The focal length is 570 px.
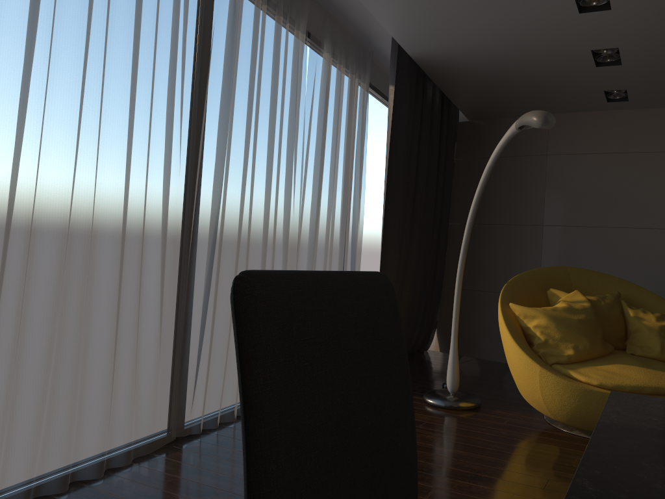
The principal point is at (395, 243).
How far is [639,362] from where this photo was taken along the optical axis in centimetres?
345

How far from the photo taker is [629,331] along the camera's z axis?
3.81 m

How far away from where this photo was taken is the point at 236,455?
2.72 metres

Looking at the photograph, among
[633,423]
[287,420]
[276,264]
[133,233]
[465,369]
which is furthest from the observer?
[465,369]

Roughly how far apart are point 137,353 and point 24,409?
1.82 feet

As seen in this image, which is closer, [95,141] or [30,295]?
[30,295]

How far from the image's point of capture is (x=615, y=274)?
5.30 meters

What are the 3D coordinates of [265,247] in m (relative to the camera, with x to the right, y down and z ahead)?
(-0.77, 0.02, 3.40)

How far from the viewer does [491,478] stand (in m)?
2.64

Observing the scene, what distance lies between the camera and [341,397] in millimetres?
694

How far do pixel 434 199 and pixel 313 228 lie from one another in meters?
1.79

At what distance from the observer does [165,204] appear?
2.59m

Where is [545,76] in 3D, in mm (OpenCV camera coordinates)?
(1197, -1330, 4539)

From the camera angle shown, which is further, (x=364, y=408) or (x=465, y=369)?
(x=465, y=369)

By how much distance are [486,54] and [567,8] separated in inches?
34.8

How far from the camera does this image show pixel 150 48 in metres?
2.51

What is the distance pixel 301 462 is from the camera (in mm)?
609

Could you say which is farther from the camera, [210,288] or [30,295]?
[210,288]

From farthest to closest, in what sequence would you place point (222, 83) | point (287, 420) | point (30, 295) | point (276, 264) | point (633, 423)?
point (276, 264)
point (222, 83)
point (30, 295)
point (633, 423)
point (287, 420)

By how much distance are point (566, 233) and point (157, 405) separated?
4.05m

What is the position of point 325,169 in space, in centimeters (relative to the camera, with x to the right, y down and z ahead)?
(-52, -55, 420)

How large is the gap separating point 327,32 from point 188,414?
2.68 meters

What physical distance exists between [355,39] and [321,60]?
62 centimetres
